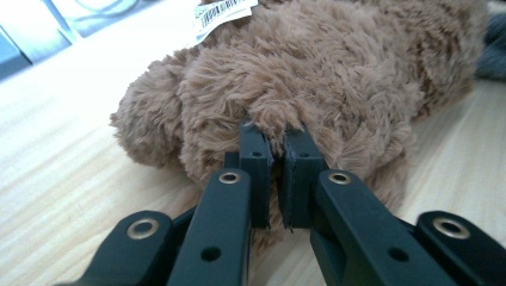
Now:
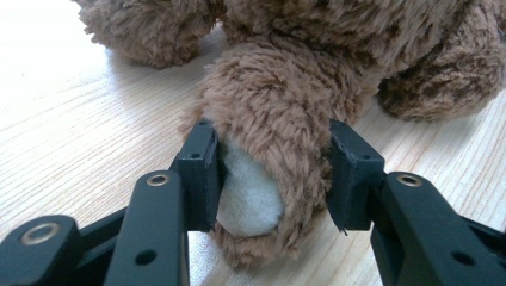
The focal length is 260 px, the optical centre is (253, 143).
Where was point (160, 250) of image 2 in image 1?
on the gripper
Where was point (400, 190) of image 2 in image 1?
on the gripper
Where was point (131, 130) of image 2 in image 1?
hidden
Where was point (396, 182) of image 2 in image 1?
on the gripper
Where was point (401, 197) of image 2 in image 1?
on the gripper
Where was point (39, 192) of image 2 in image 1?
out of view
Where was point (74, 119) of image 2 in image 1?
hidden
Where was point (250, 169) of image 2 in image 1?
out of view
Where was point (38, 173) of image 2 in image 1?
out of view
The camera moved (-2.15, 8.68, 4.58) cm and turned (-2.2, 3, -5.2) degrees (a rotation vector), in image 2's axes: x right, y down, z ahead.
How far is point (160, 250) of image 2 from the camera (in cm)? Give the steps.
Same point in image 1: it moves with the camera, so can't triangulate
Depth by eye ~ 5.1 cm
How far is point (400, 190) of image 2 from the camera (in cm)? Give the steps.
Same point in image 1: it moves with the camera, so can't triangulate
Depth by eye ~ 6.5 cm
